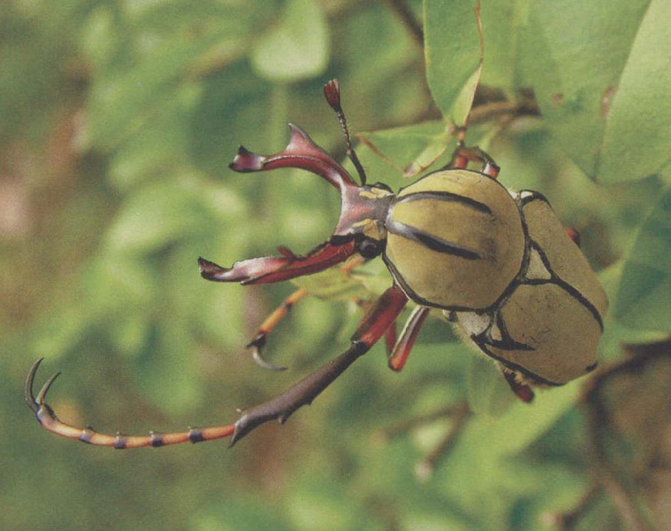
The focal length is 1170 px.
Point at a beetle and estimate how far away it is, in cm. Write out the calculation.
Position in the image: (427, 269)
Endpoints: (33, 365), (580, 253)
Span in pixels = √((580 − 33)² + (365 − 253)²) = 558 px
Real span ≈ 4.6 cm
Distance from the camera = focal length × real span ÷ span in pixels = 1170 × 4.6 ÷ 558 = 9.6 cm
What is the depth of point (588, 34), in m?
0.093
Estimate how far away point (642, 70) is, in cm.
9.3
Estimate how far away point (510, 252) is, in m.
0.094
